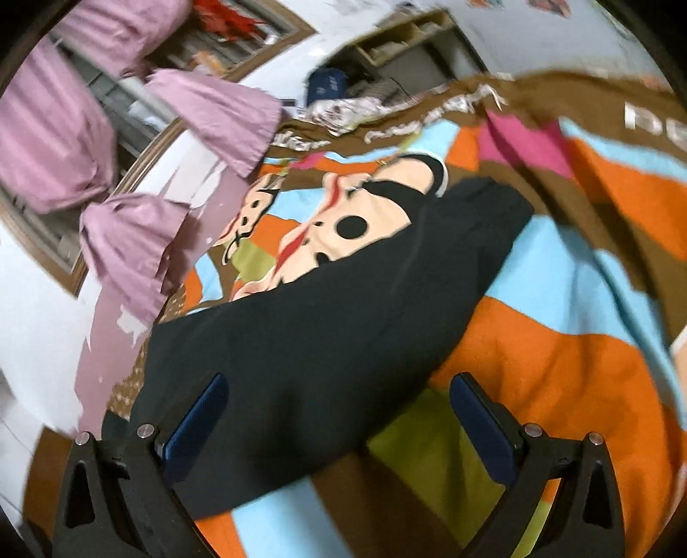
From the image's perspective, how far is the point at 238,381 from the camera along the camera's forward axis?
0.628 ft

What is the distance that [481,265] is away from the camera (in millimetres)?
176

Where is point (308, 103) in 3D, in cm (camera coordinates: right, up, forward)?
(-12.7, 80.5, 86.9)

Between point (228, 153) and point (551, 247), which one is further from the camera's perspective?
point (228, 153)

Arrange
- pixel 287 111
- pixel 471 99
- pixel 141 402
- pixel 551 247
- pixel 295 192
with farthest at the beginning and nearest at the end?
pixel 287 111
pixel 295 192
pixel 471 99
pixel 141 402
pixel 551 247

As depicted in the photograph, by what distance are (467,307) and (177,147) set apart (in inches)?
46.11

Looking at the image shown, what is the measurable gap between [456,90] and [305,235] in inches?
15.04

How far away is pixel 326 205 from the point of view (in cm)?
40.6

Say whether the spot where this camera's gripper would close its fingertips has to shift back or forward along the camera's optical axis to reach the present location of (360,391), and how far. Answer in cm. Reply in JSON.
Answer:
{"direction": "forward", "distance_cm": 3.2}

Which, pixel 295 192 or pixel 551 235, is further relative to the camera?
pixel 295 192

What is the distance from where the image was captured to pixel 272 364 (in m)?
0.192

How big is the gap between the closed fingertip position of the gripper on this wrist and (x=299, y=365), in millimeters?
63

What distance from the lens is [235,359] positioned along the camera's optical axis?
0.675 feet

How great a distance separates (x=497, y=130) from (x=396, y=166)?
150mm

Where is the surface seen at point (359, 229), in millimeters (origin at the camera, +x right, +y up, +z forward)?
(24, 80, 302)

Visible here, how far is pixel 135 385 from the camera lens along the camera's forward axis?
71.7cm

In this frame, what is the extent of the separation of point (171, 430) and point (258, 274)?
435 mm

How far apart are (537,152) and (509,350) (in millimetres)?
187

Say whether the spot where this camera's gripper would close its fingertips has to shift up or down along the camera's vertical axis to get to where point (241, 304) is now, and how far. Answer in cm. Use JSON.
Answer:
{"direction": "up", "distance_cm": 3.0}

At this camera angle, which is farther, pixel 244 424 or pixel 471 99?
pixel 471 99

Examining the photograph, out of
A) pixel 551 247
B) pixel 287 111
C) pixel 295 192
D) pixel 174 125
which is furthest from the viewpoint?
pixel 287 111

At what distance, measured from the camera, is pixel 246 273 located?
51.5 centimetres

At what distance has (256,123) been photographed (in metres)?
0.865

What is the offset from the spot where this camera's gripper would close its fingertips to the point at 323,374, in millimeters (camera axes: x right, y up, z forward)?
(-11, -15, 44)

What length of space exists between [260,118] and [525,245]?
109.1 centimetres

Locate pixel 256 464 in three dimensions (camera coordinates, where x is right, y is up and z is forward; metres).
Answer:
(-0.057, -0.114, 0.149)

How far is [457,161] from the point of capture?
26.8 cm
